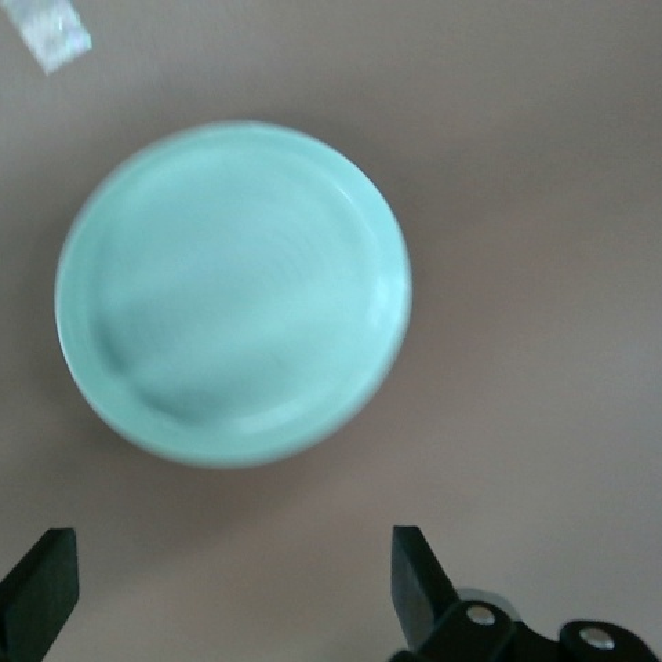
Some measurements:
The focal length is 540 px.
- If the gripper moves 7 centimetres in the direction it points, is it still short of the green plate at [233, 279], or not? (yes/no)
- Yes
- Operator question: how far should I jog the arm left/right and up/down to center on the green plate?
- Left: 0.8 centimetres, up: 8.2 centimetres
